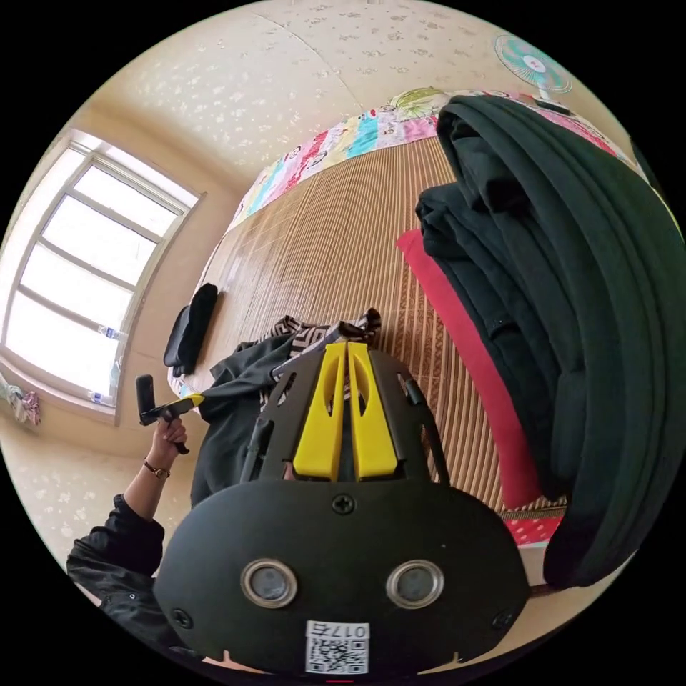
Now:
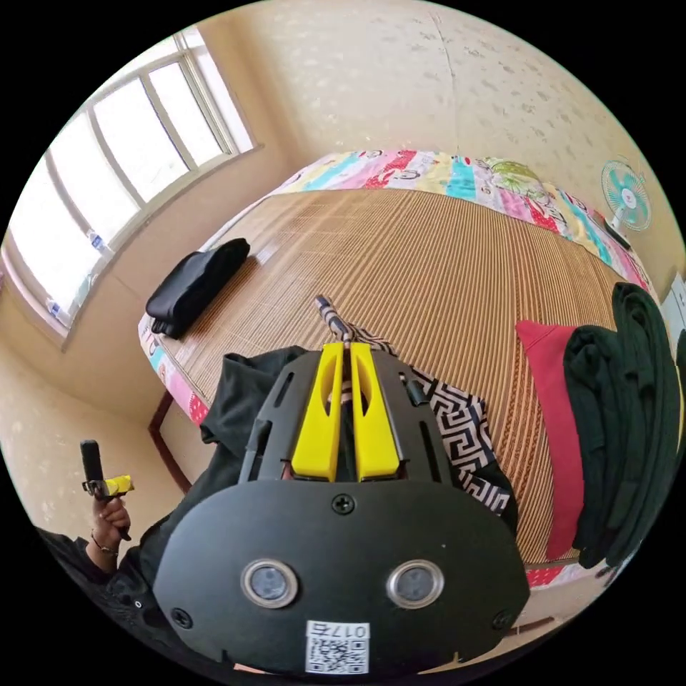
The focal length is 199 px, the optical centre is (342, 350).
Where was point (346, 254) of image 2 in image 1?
[270, 260]
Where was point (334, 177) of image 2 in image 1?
[266, 193]
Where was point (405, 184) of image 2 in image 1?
[313, 169]
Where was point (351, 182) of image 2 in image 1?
[277, 191]
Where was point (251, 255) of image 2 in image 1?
[220, 291]
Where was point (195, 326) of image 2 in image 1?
[198, 359]
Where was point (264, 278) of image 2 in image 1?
[228, 305]
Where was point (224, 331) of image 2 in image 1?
[214, 354]
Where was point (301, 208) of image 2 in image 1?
[244, 235]
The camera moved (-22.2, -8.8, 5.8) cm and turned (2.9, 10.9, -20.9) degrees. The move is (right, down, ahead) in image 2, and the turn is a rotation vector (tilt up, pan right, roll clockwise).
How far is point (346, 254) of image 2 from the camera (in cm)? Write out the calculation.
Same point in image 1: (270, 260)
Lens distortion: too large to triangulate
Depth by eye ≈ 46.7 cm
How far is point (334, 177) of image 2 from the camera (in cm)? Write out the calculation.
Same point in image 1: (266, 193)
Lens distortion: too large to triangulate
Depth by eye ≈ 83.0 cm
